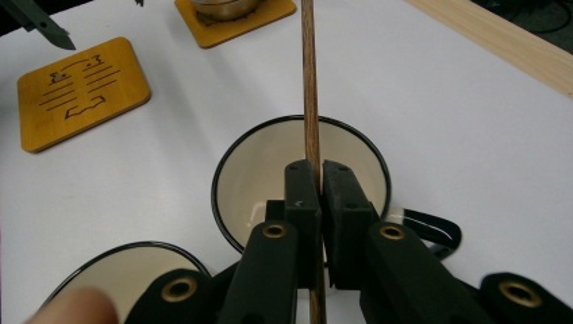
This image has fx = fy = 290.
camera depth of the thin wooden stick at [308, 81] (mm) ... 118
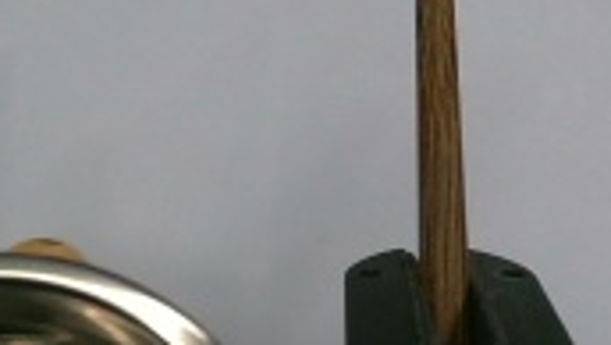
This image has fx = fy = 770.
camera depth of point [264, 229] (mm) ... 224
